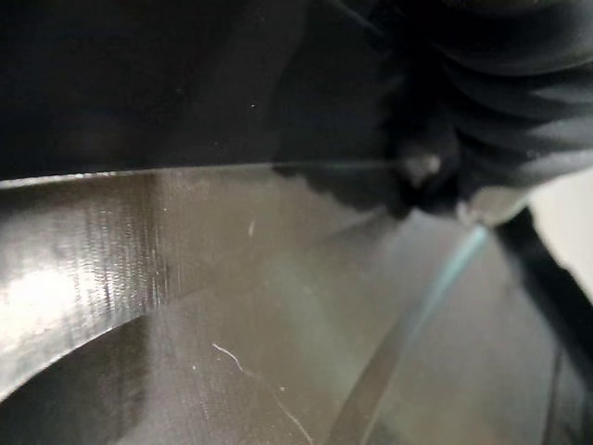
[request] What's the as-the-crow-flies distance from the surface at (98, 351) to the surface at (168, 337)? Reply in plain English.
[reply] Straight line: 0.021 m.
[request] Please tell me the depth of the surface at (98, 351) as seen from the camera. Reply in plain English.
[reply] 0.094 m, roughly.
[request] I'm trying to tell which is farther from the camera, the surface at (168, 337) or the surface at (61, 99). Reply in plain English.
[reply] I think the surface at (168, 337).
